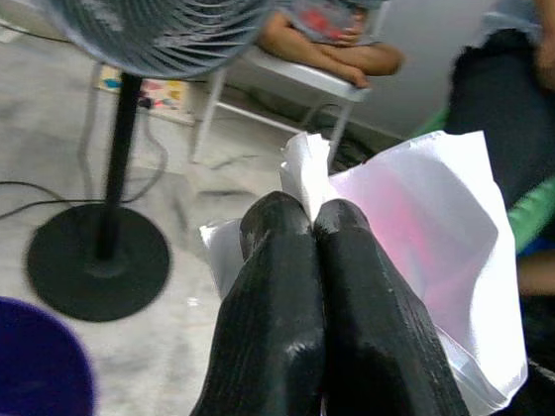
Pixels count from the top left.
What distance separates the spot at (449, 223) from the camera?
A) 17.2 centimetres B) 27.0 centimetres C) 11.0 centimetres D) 42.3 centimetres
C) 11.0 centimetres

Guess how far the spot at (463, 363) is from the lens.
A) 9.2 centimetres B) 18.2 centimetres
A) 9.2 centimetres

I'd like the distance from the camera to the spot at (425, 255).
A) 25.7 centimetres B) 17.1 centimetres C) 11.4 centimetres
C) 11.4 centimetres

